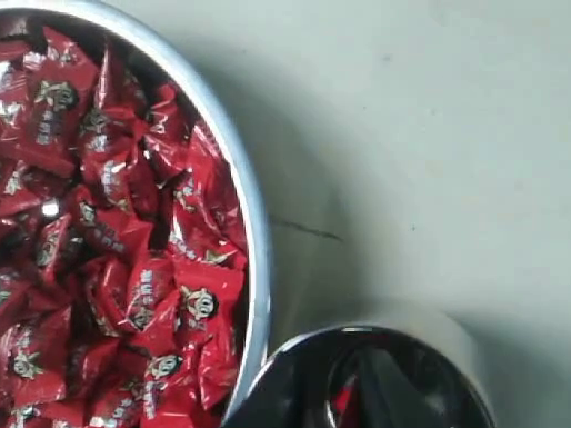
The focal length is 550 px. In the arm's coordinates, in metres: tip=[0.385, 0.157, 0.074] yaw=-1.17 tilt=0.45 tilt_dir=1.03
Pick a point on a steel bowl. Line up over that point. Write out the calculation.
Steel bowl: pixel (88, 22)
Where the gripper would land: (348, 372)
Gap right in the image ≈ -0.114 m
Gap up in the image ≈ 0.113 m
Image right, in the arm's axes = (cos(yaw), sin(yaw)) = (cos(-1.17), sin(-1.17)) = (0.390, -0.921)
Image up, in the arm's axes = (-sin(yaw), cos(yaw)) = (0.921, 0.390)
Move = gap right × image right + gap up × image up = -0.114 × (0.390, -0.921) + 0.113 × (0.921, 0.390) = (0.060, 0.149) m
New position = tip + move = (0.385, 0.157) + (0.060, 0.149) = (0.445, 0.306) m
Distance to move = √(0.060² + 0.149²) = 0.161 m
Lined up before the move (within 0.02 m)? 0.161 ≥ 0.02, so no
